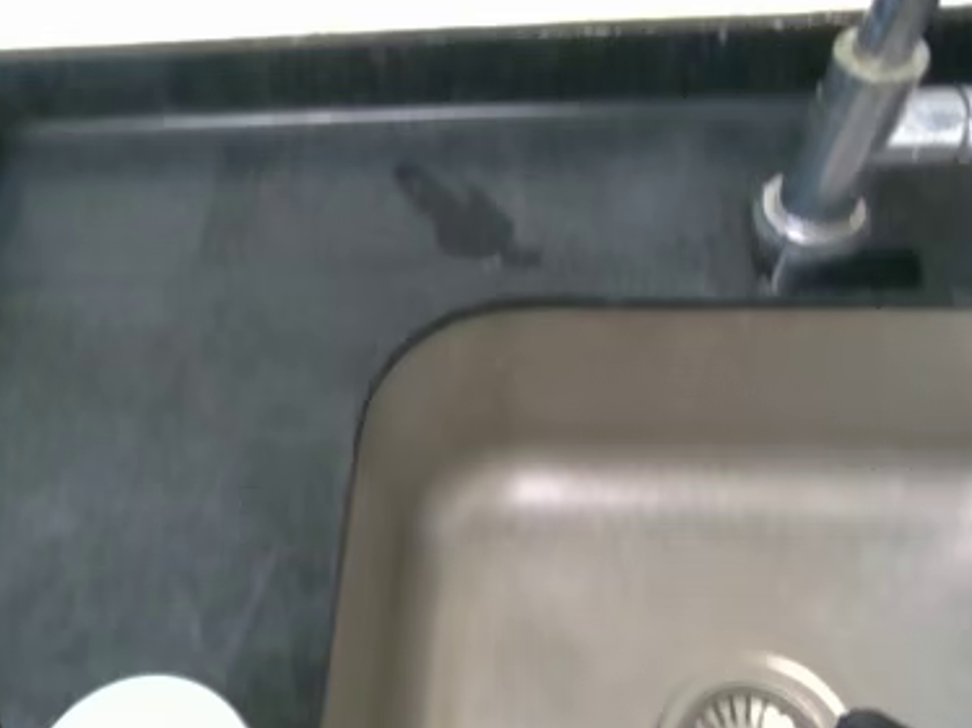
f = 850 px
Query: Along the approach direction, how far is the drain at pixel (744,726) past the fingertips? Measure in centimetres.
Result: 24.3 cm
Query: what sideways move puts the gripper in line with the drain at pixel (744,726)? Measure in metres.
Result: 0.167 m right
